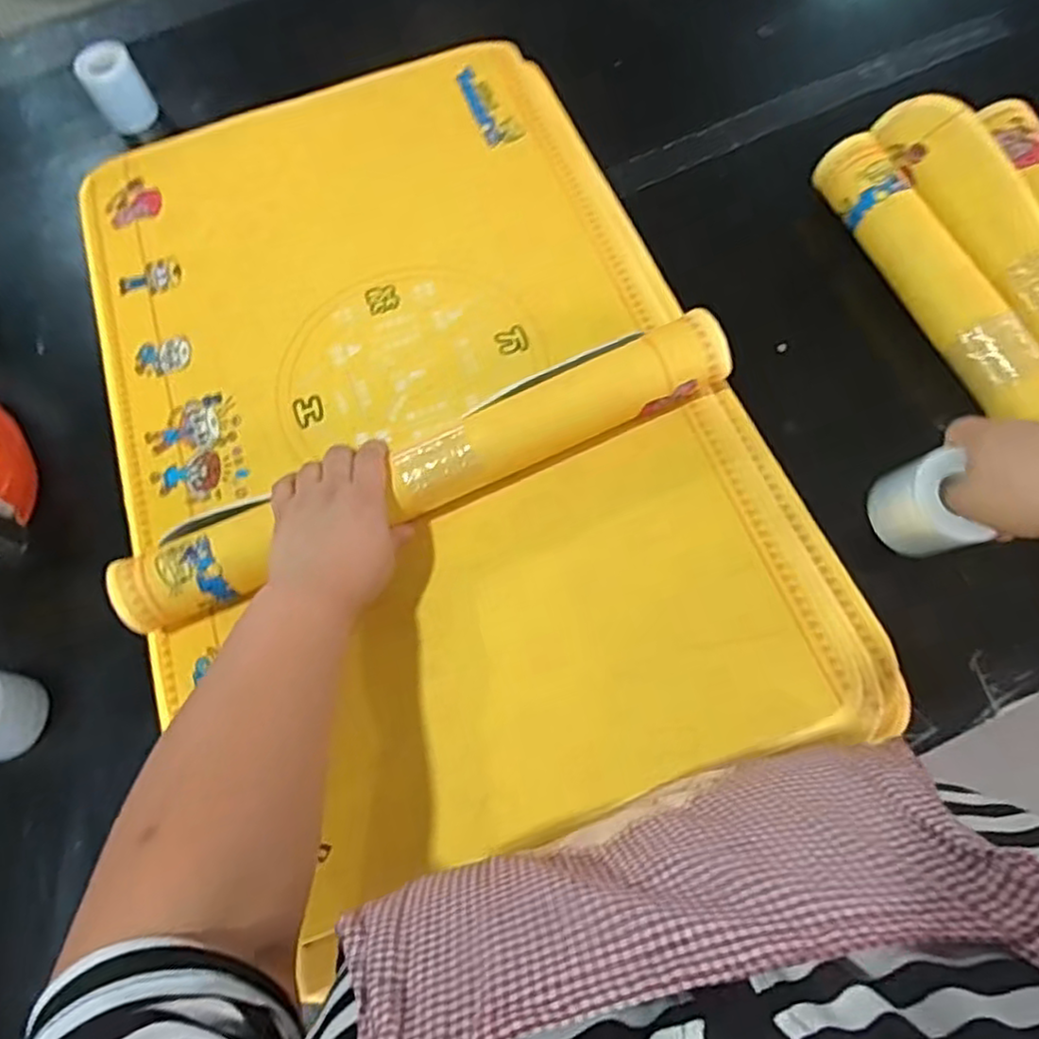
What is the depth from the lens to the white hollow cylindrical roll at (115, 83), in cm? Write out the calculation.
Edges: (91, 44), (141, 134)
Real size across the view ≈ 11.8 cm
Size in pixels = √((141 - 91)² + (134 - 44)²) = 103 px
Focal length ≈ 690 px
Depth = focal length × real size / size in pixels = 690 × 11.8 / 103 = 79.0 cm
